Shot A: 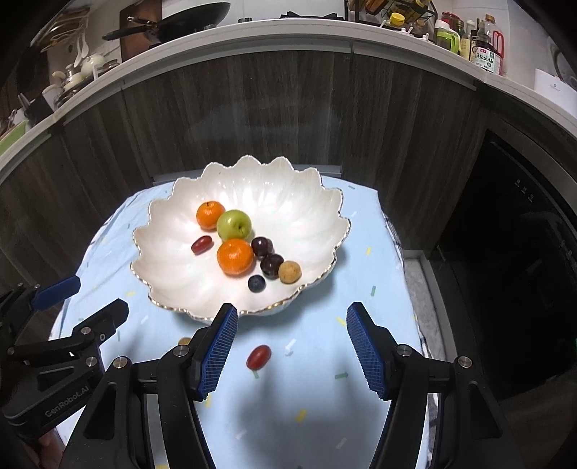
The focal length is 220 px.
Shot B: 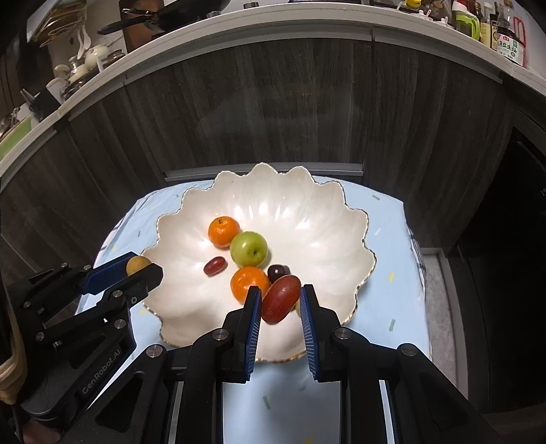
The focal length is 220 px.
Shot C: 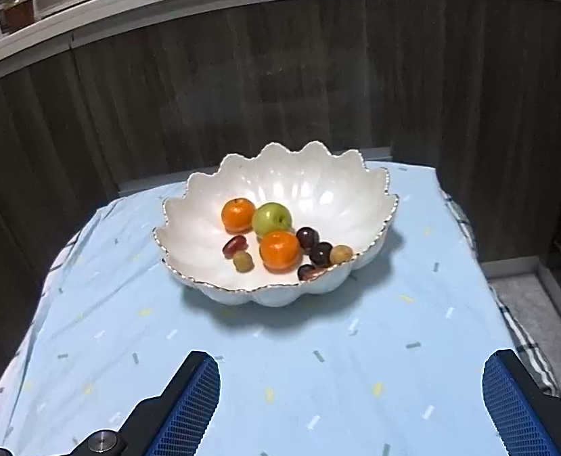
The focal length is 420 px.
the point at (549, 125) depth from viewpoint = 73.7 cm
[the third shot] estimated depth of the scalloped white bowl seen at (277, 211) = 50.5 cm
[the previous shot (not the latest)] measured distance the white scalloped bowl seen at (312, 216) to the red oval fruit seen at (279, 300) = 21.5 cm
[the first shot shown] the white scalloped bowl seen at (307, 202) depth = 33.2 cm
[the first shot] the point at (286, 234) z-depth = 33.1 cm
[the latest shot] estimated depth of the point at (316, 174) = 58.1 cm
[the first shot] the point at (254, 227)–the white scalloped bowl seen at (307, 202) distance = 9.0 cm
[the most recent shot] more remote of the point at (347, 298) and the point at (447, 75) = The point at (447, 75)
